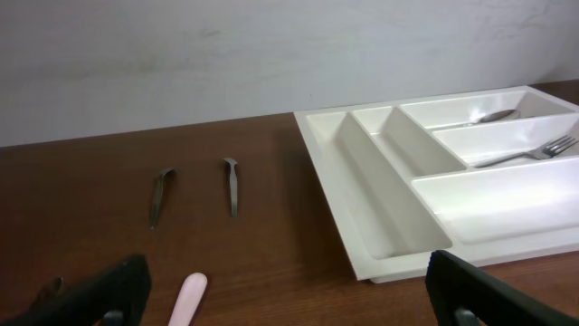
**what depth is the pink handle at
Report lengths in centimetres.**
27.8 centimetres

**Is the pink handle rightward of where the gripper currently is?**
no

